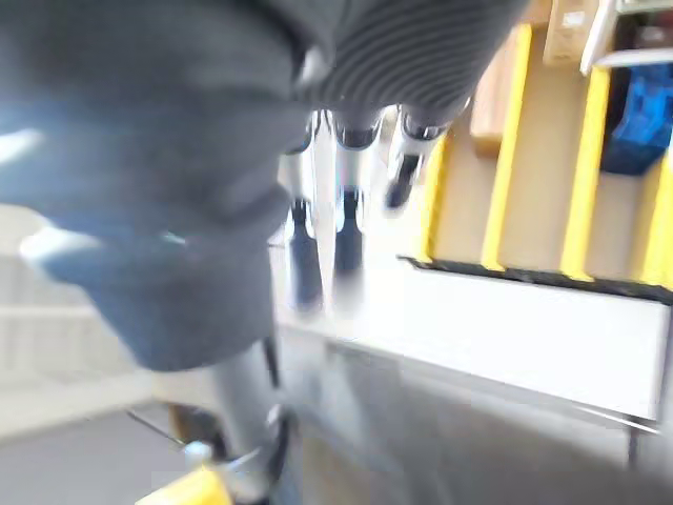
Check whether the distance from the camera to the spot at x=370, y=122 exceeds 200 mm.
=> nope
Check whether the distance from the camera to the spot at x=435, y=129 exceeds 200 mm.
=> nope
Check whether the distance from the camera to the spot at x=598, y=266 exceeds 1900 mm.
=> nope
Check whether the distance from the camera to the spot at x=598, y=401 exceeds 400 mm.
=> yep
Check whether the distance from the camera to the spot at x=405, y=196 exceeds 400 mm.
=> nope
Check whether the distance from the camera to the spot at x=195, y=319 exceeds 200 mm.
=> nope
